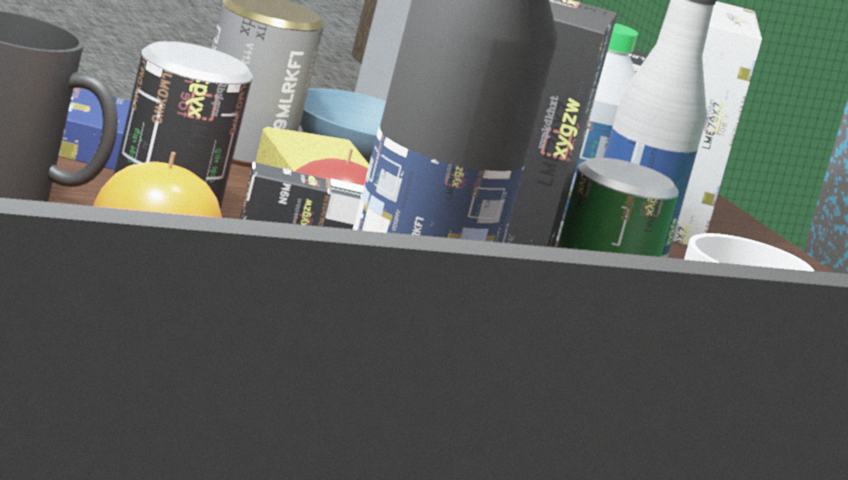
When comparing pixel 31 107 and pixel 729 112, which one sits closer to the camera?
pixel 31 107

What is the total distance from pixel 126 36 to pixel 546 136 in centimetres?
347.4

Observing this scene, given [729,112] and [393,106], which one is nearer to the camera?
[393,106]

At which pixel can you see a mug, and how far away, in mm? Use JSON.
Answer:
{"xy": [43, 107], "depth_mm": 2130}

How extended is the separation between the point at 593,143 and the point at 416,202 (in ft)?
1.546

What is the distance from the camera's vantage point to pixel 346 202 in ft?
6.766

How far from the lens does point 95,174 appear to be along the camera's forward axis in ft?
7.063

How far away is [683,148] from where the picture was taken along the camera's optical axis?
2258 mm

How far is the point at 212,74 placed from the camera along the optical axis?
2.169 m

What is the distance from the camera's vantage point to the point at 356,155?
2.352 metres

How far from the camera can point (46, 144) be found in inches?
84.41

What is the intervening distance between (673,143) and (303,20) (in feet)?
0.965

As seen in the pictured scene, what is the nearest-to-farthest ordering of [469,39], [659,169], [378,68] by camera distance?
1. [469,39]
2. [659,169]
3. [378,68]

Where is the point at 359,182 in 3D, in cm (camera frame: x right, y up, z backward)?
(-4.2, 3.7, -216.9)

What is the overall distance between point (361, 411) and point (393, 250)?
79mm

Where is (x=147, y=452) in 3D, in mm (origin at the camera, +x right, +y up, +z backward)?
(-123, -94, -1493)

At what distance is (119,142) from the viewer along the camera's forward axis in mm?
2294

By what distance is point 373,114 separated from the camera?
2.522 metres
